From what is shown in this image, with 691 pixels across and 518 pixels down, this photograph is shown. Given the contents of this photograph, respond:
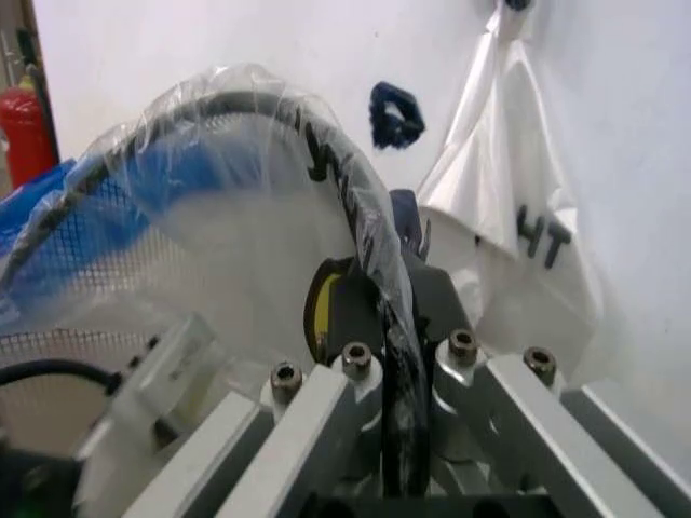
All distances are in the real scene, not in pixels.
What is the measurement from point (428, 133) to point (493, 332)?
0.573ft

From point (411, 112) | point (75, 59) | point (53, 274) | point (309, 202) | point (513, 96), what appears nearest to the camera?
point (309, 202)

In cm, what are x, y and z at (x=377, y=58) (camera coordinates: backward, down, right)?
(-37.2, -16.3, 3.9)

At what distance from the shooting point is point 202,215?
0.18 meters

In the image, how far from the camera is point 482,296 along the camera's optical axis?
0.35 meters

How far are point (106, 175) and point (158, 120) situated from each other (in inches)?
1.58

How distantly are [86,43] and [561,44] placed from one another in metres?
0.69

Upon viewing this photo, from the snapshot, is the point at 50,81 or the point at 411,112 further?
the point at 50,81

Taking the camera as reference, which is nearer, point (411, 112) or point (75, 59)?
point (411, 112)

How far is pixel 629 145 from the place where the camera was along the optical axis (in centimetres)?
29.3

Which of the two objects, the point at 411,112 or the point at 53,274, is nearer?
the point at 53,274

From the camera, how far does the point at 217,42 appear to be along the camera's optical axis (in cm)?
45.9

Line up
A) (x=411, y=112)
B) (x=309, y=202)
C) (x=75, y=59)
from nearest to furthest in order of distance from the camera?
(x=309, y=202) → (x=411, y=112) → (x=75, y=59)

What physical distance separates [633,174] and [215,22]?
0.48 metres

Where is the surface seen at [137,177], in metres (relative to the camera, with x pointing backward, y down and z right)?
(-0.177, -0.032, -0.103)

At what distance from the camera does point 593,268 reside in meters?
0.32

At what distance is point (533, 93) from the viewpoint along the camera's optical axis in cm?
31.0

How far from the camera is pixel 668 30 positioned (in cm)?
26.6

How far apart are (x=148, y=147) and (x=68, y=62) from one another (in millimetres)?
626

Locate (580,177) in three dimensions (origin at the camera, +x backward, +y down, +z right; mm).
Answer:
(-314, -58, 218)

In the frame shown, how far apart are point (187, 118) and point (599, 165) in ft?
1.09

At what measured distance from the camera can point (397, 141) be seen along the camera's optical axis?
385mm

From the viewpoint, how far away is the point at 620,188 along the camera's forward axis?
0.30 metres
